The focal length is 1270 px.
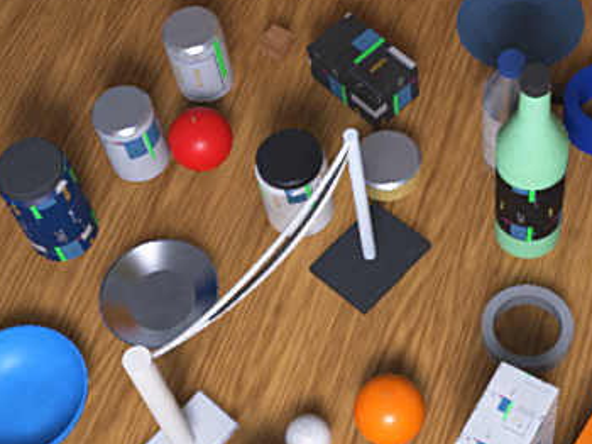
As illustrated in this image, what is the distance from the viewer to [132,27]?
5.650 ft

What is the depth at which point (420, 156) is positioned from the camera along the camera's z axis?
4.992 feet

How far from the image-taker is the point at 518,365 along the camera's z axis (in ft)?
4.53

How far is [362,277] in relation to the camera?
1.47 meters

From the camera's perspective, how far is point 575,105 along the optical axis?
4.957ft

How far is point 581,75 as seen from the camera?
153.2cm

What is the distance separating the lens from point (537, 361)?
1.38 m

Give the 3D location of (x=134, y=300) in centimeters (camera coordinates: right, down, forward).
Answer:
(-19.1, 9.3, 150.5)

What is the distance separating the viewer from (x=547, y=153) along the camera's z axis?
1300 millimetres

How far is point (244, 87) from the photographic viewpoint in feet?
5.41

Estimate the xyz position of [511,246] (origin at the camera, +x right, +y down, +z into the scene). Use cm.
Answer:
(24.8, 2.8, 146.1)

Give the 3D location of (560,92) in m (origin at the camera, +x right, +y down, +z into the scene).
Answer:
(0.325, -0.159, 1.559)
